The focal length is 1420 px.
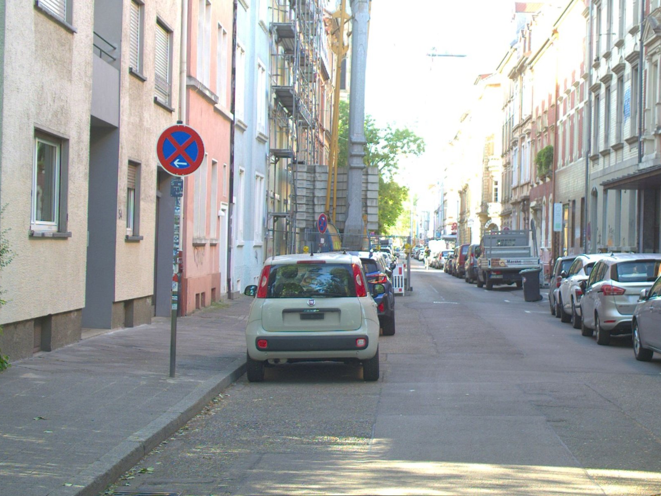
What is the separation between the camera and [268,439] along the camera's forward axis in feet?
38.8

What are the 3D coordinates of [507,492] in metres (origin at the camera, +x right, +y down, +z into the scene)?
(1.16, 1.60, 9.31)

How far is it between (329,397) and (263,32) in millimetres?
27945

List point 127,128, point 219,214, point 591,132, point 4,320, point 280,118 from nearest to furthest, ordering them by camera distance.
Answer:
point 4,320 → point 127,128 → point 219,214 → point 280,118 → point 591,132

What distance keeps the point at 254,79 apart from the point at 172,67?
13.6 m

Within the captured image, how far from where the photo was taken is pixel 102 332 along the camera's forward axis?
21358 mm

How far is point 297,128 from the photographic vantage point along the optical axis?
5493 centimetres

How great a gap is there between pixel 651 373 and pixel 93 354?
24.2 feet

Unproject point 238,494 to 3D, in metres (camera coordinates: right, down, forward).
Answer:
(-0.61, 1.62, 9.41)

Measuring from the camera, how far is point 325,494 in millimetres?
9326

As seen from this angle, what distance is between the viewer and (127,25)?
22768 mm

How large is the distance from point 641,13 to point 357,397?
34597mm

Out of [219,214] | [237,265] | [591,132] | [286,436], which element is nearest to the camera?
[286,436]

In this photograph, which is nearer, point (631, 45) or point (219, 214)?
point (219, 214)

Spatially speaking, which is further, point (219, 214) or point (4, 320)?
point (219, 214)

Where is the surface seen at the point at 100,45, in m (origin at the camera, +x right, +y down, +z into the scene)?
(-3.26, -2.85, 20.08)

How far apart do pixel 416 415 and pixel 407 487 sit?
4017mm

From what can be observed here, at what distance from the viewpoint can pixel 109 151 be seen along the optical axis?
74.7ft

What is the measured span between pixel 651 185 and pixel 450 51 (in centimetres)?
937

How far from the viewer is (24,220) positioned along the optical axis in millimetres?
16372

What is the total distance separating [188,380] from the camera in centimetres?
1555

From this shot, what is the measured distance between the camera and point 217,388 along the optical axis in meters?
14.9

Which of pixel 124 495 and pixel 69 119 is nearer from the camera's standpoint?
pixel 124 495
